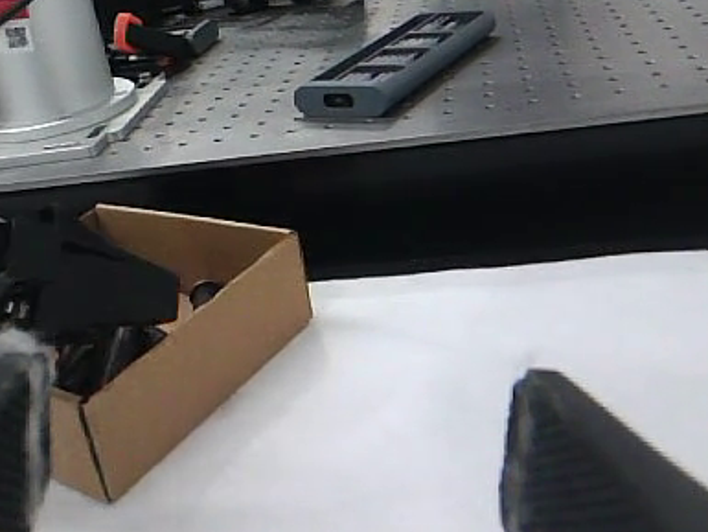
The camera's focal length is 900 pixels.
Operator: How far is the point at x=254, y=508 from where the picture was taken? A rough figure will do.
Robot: 351 mm
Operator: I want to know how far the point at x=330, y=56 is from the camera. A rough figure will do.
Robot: 719 mm
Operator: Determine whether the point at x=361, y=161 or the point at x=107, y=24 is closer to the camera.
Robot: the point at x=361, y=161
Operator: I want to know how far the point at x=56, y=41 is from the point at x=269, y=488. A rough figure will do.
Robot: 378 mm
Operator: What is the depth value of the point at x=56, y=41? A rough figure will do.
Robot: 595 mm
